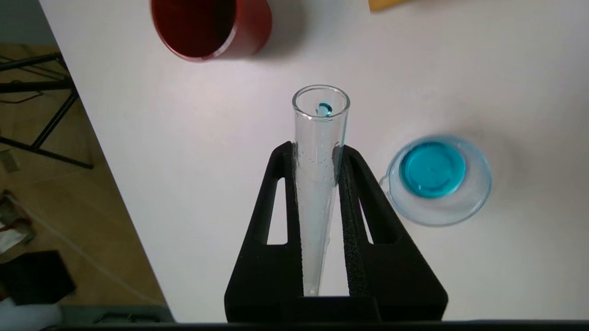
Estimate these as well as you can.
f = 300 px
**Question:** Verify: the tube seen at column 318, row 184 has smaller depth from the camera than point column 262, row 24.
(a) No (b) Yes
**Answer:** b

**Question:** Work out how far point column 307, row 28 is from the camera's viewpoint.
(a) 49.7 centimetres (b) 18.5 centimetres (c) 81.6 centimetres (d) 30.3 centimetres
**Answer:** d

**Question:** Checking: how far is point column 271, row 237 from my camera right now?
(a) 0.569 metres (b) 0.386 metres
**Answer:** b

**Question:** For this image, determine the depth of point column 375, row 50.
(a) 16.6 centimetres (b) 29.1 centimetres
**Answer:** b

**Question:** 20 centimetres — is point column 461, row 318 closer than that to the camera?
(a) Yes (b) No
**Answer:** b

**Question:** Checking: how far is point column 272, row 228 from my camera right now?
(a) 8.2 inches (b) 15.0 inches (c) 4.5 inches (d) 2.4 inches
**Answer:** b

